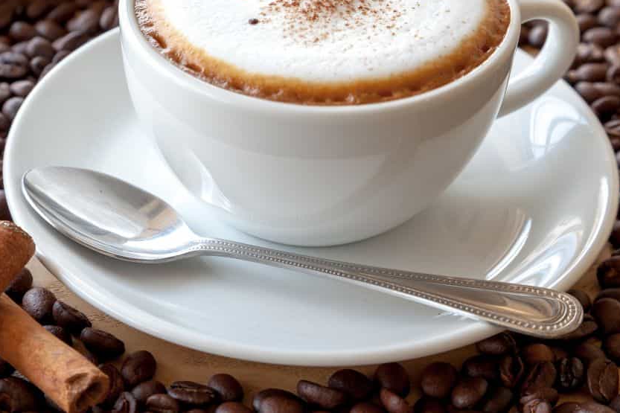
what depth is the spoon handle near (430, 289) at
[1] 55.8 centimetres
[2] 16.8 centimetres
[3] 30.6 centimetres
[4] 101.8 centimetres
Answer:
[3]
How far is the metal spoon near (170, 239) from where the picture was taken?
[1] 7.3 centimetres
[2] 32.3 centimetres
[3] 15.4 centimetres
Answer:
[2]
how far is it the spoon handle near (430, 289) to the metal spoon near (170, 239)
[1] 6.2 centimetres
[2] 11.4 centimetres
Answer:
[1]
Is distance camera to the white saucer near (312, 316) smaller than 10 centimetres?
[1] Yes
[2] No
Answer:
[2]
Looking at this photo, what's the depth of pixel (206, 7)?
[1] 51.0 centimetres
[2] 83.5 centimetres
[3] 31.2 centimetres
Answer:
[3]
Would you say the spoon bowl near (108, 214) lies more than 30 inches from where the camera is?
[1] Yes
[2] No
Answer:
[2]
